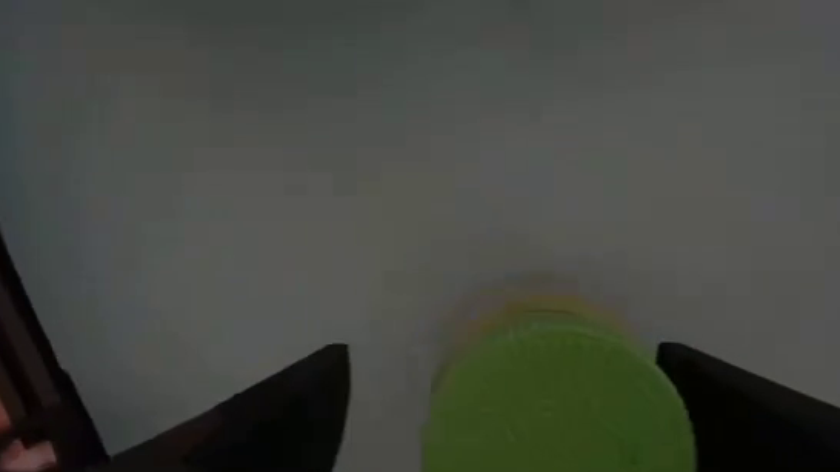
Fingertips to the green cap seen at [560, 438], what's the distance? About 3.5 centimetres
